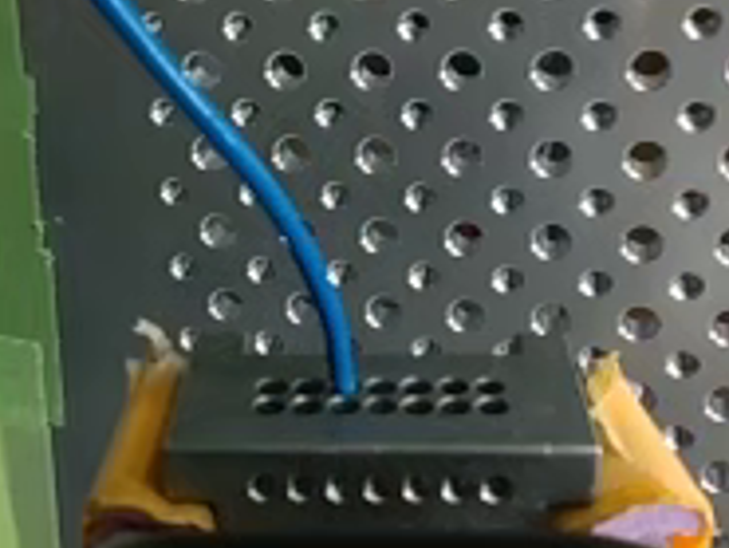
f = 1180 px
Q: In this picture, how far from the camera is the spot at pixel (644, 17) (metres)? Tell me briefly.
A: Approximately 0.246 meters.
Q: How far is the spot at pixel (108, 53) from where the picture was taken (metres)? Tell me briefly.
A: About 0.273 meters.
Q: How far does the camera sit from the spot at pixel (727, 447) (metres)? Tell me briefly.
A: Approximately 0.285 meters.
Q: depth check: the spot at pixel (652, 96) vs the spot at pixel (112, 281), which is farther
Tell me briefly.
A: The spot at pixel (112, 281) is the more distant one.
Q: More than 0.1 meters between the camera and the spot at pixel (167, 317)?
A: yep
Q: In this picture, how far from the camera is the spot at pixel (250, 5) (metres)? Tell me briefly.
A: Maybe 0.262 meters.
